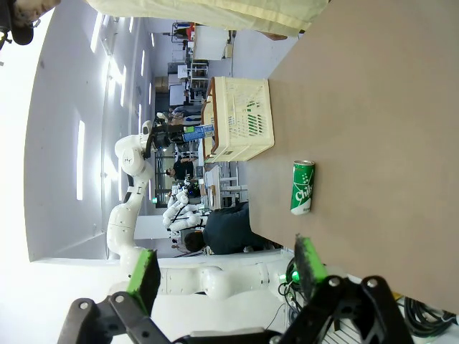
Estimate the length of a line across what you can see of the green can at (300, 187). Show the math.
Real size ≈ 4.9 cm
Edge pixels: (292, 187), (312, 188)
Size in the image = √((312 - 292)² + (188 - 187)²) = 20 px
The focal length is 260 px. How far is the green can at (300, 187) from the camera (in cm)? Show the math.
Depth = focal length · real size / size in the image = 260 · 4.9 / 20 = 63.7 cm
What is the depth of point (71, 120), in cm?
267.5
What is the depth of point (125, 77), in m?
4.43
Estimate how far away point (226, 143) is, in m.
0.83
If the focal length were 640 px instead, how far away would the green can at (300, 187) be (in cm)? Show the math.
Depth = focal length · real size / size in the image = 640 · 4.9 / 20 = 156.8 cm
